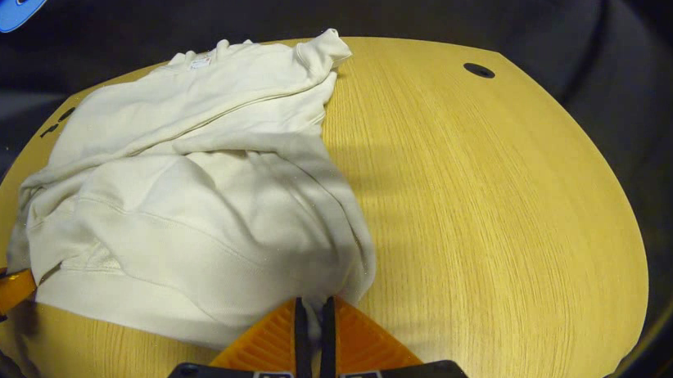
Input: how far is the table near (499, 216) from the sweatshirt near (188, 200) in real life
Output: 0.243 meters.
Input: If I drew a straight line from the spot at pixel (241, 328) to the spot at pixel (164, 258), how long would it be?
Output: 0.070 meters.
Input: Give me the depth of the table near (499, 216).
Output: 0.194 meters.
Input: Of the sweatshirt near (188, 200) and the spot at pixel (305, 353), which has the smaller depth?
Output: The spot at pixel (305, 353).
Input: Is the spot at pixel (238, 240) or is the spot at pixel (370, 105) the farther one from the camera?
Output: The spot at pixel (370, 105).
Input: Can you tell me which is farther away, the spot at pixel (164, 258) or the spot at pixel (476, 36)?
Output: The spot at pixel (476, 36).
